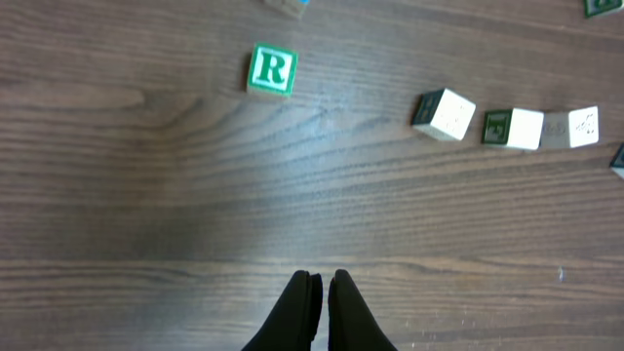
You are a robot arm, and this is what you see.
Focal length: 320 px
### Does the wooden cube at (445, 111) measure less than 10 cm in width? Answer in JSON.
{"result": true}

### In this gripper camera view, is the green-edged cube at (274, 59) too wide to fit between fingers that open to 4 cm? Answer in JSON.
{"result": false}

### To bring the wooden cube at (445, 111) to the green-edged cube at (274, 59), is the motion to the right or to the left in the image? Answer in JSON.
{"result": "left"}

